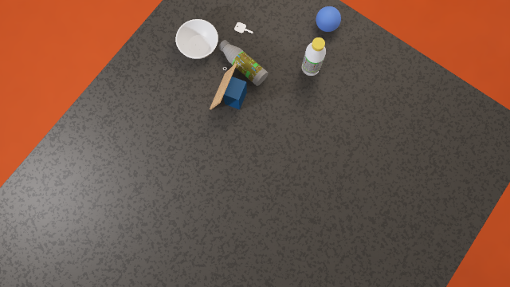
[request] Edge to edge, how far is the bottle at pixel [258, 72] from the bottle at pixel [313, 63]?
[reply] about 9.4cm
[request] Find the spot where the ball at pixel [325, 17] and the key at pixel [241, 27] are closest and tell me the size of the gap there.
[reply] about 17.4cm
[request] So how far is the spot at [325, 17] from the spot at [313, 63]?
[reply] about 14.4cm
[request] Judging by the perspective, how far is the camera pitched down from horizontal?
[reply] about 77°
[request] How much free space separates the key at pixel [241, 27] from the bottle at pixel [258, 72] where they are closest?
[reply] about 4.9cm
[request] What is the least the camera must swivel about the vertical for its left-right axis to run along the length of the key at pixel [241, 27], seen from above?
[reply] about 24°
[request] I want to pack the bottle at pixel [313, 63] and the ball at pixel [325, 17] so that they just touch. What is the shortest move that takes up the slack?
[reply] about 7.5cm
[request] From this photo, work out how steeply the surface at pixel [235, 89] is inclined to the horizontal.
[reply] about 0°
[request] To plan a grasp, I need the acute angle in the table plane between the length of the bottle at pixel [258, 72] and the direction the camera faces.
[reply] about 48°
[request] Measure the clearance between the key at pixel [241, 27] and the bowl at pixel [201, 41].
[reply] about 6.1cm
